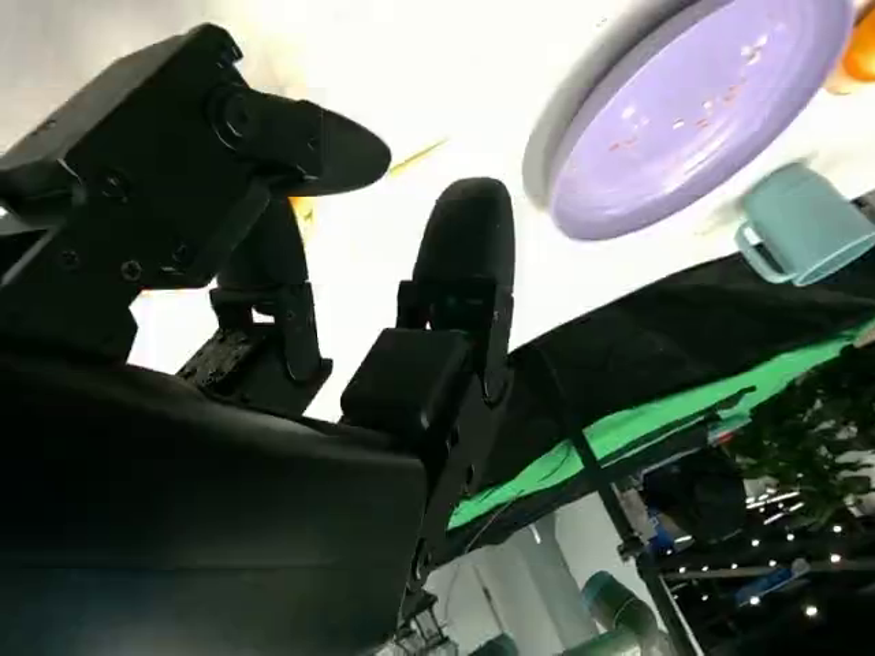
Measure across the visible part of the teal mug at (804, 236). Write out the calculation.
Actual size ≈ 11.5 cm
Endpoints: (753, 185), (837, 269)
Size in the image = √((837 - 753)² + (269 - 185)²) = 119 px
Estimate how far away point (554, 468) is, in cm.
90.3
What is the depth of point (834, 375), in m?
3.312
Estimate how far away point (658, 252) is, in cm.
54.4
